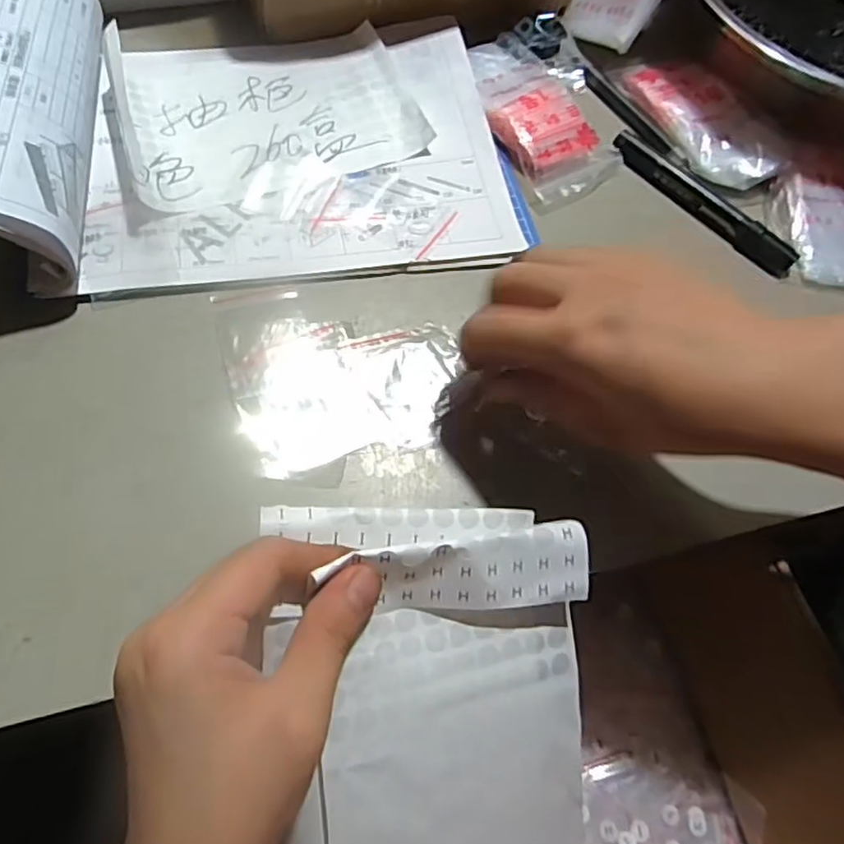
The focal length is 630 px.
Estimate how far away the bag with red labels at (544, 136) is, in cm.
42.8
